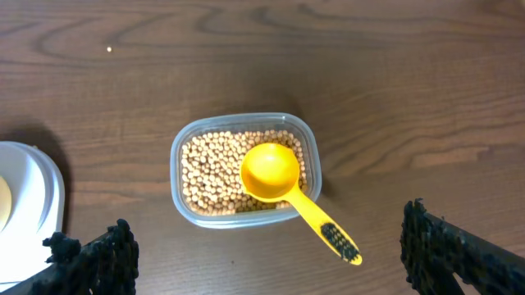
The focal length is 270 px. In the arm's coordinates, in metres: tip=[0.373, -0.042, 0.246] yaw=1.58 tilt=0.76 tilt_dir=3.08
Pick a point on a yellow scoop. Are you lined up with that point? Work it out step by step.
Yellow scoop: at (271, 170)
Spot straight below the gripper: (247, 237)
Error right in the image ≈ 0.024 m
Error up in the image ≈ 0.071 m
Image right, in the arm's axes = (cos(yaw), sin(yaw)) = (cos(1.58), sin(1.58)) = (-0.009, 1.000)
Image up, in the arm's axes = (-sin(yaw), cos(yaw)) = (-1.000, -0.009)
Move = error right × image right + error up × image up = 0.024 × (-0.009, 1.000) + 0.071 × (-1.000, -0.009) = (-0.071, 0.023) m
Goal = tip + move = (0.373, -0.042) + (-0.071, 0.023) = (0.302, -0.019) m
Distance to move = √((-0.071)² + 0.023²) = 0.075 m
Lined up (within 0.02 m)? 0.075 ≥ 0.02, so no
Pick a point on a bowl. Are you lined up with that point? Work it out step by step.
Bowl: at (257, 121)
Spot straight below the gripper: (247, 237)
Error right in the image ≈ 0.008 m
Error up in the image ≈ 0.127 m
Image right, in the arm's axes = (cos(yaw), sin(yaw)) = (cos(1.58), sin(1.58)) = (-0.009, 1.000)
Image up, in the arm's axes = (-sin(yaw), cos(yaw)) = (-1.000, -0.009)
Move = error right × image right + error up × image up = 0.008 × (-0.009, 1.000) + 0.127 × (-1.000, -0.009) = (-0.127, 0.007) m
Goal = tip + move = (0.373, -0.042) + (-0.127, 0.007) = (0.246, -0.035) m
Distance to move = √((-0.127)² + 0.007²) = 0.127 m
Lined up (within 0.02 m)? 0.127 ≥ 0.02, so no
